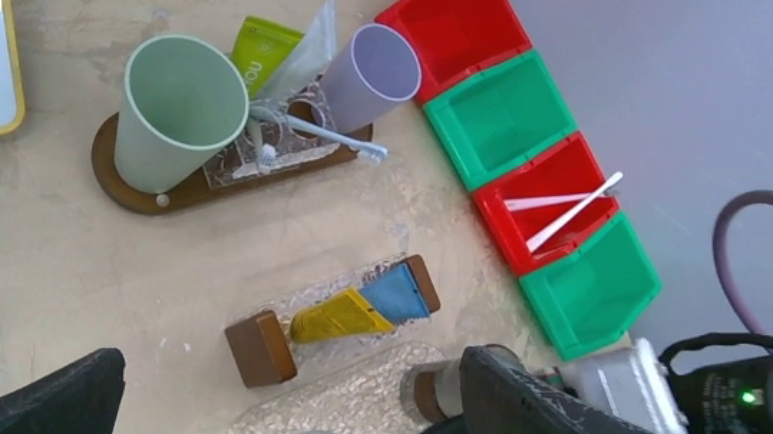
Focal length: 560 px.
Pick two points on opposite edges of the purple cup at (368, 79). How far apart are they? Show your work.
True span ~ 7.1 cm
Edge pixels: (347, 44), (388, 111)
Span in the image = sqrt((388 - 347)**2 + (111 - 44)**2) = 79 px
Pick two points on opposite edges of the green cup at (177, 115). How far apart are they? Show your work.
True span ~ 8.4 cm
Edge pixels: (121, 108), (244, 124)
Span in the image = sqrt((244 - 121)**2 + (124 - 108)**2) = 124 px
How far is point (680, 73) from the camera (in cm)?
70.5
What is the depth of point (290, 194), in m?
0.588
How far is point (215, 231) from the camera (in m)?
0.538
